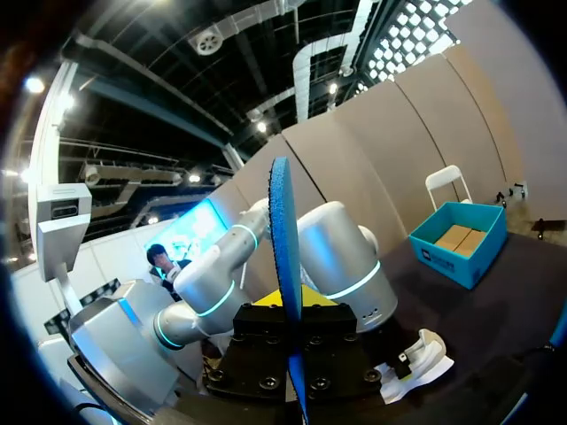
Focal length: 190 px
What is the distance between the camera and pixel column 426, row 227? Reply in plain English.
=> The distance between the lens and pixel column 426, row 227 is 72 cm.
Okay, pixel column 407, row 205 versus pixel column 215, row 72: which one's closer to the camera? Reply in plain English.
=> Between pixel column 407, row 205 and pixel column 215, row 72, the lens is nearest to pixel column 407, row 205.
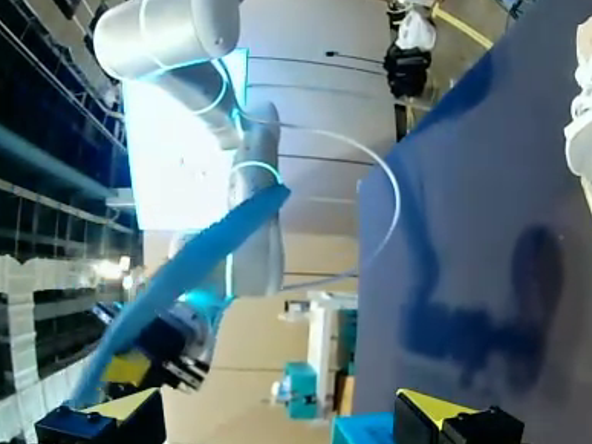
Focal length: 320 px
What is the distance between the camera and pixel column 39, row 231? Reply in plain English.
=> The distance between the lens and pixel column 39, row 231 is 410 cm.
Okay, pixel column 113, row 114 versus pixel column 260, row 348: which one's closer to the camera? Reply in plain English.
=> Between pixel column 113, row 114 and pixel column 260, row 348, the lens is nearest to pixel column 260, row 348.
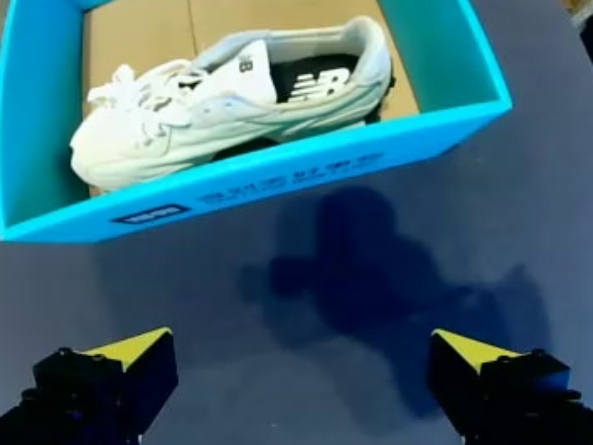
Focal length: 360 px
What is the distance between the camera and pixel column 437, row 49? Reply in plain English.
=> The distance between the lens and pixel column 437, row 49 is 26 cm.
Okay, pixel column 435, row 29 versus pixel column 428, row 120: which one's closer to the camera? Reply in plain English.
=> Between pixel column 435, row 29 and pixel column 428, row 120, the lens is nearest to pixel column 428, row 120.
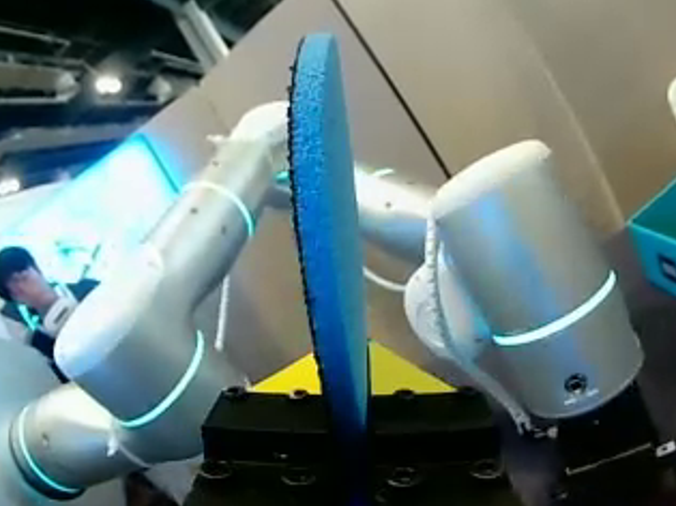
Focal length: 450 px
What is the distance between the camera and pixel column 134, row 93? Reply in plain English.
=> The distance between the lens and pixel column 134, row 93 is 553 cm.
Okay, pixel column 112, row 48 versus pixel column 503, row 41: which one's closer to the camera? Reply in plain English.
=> Between pixel column 112, row 48 and pixel column 503, row 41, the lens is nearest to pixel column 503, row 41.
